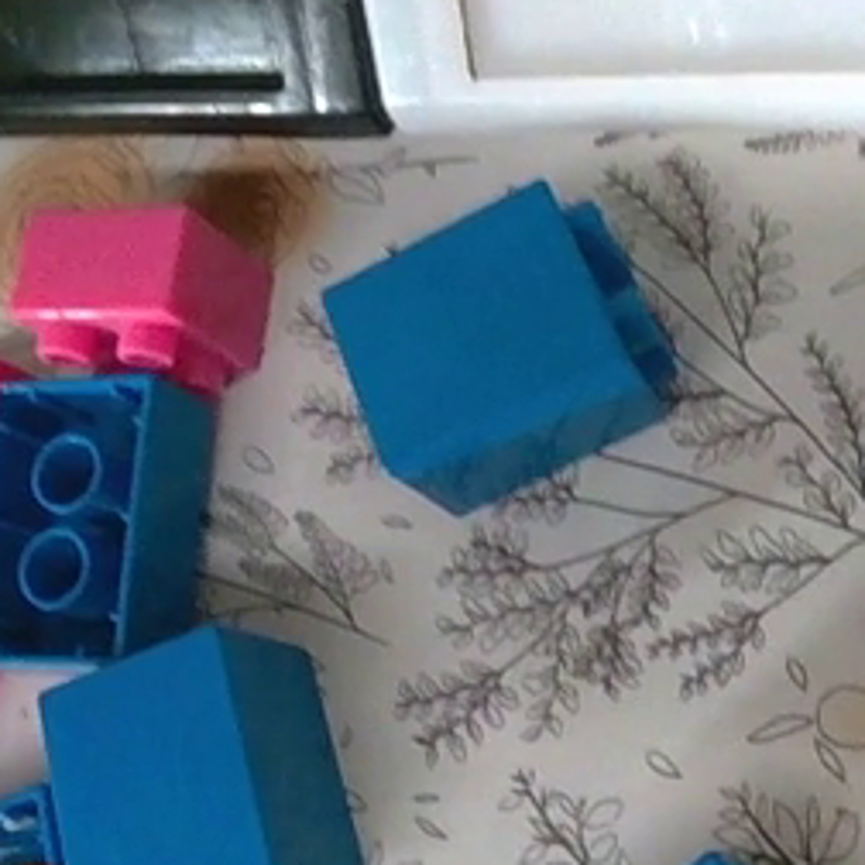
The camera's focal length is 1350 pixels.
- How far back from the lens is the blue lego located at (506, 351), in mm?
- about 191 mm
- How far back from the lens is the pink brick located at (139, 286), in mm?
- about 214 mm
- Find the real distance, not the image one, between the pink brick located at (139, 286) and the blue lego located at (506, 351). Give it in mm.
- about 64 mm
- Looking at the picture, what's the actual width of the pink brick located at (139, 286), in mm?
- about 27 mm
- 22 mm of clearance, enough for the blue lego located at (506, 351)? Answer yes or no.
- no
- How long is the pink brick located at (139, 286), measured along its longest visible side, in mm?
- about 41 mm
